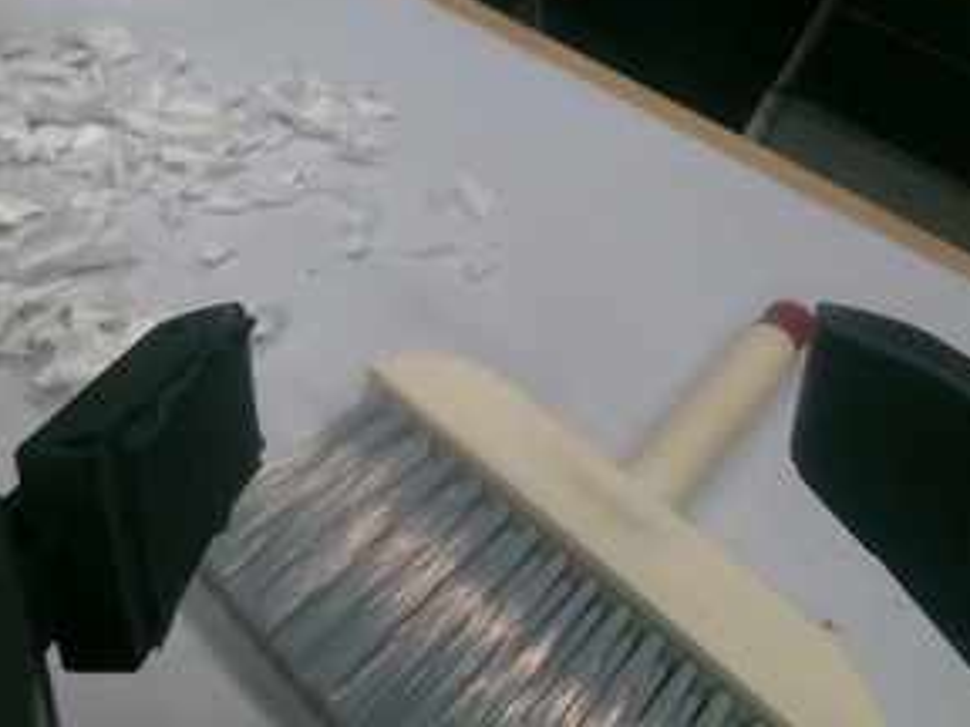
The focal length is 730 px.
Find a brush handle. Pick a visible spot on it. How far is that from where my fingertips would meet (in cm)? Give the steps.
Where the fingertips would meet: at (524, 365), depth ≈ 11.2 cm
Brush handle: at (722, 402), depth ≈ 26.6 cm
Forward = object depth - fingertip depth = 26.6 - 11.2 = 15.4 cm
Right of the fingertips ≈ 8.4 cm
Down from the fingertips ≈ 2.3 cm
Distance = √(forward² + right² + down²) = √(15.4² + 8.4² + 2.3²) = 17.7 cm
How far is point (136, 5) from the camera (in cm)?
39.2
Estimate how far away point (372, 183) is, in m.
0.325
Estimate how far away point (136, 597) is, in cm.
6.7
